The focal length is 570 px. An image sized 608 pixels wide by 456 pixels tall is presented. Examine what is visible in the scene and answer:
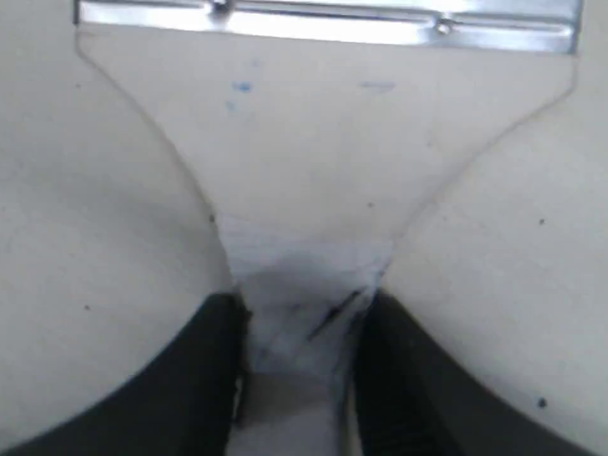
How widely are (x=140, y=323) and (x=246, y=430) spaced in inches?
1.21

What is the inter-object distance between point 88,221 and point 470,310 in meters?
0.081

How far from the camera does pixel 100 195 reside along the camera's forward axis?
11.4 centimetres

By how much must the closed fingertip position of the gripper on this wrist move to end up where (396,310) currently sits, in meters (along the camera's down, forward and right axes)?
(-0.008, -0.012, 0.018)

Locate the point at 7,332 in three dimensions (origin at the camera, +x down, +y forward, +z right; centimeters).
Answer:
(2.2, 11.8, -6.2)

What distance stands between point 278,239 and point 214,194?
1.5 cm

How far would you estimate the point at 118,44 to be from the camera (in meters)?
0.107

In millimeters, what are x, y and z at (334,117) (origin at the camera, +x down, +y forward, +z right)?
(-21, 109, 6)

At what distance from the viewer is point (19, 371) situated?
11.9cm

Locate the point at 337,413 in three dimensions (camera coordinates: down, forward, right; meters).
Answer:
(0.037, 0.114, 0.007)

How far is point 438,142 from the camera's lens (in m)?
0.110

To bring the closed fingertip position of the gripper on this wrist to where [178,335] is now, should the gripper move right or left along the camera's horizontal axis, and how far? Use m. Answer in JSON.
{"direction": "left", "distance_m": 0.021}

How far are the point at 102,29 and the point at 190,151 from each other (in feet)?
0.093

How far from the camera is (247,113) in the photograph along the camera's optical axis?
4.28 inches

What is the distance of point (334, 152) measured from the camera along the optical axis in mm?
110

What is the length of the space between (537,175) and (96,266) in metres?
0.091

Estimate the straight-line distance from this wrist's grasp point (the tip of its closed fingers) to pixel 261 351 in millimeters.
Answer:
14

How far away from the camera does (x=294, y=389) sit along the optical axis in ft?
0.366

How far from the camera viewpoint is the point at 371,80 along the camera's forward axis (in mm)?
108

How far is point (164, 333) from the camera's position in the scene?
4.67 inches

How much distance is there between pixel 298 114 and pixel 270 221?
0.071 ft
